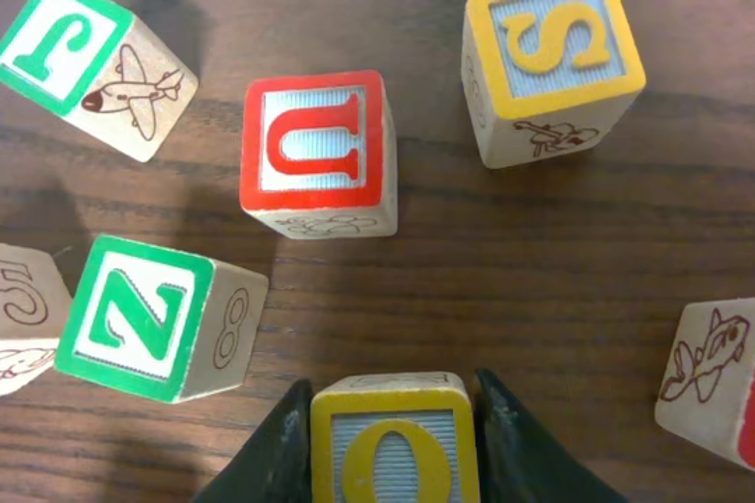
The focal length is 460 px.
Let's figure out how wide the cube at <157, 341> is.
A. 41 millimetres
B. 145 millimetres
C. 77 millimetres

A

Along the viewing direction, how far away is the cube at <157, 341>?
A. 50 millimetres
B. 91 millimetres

B

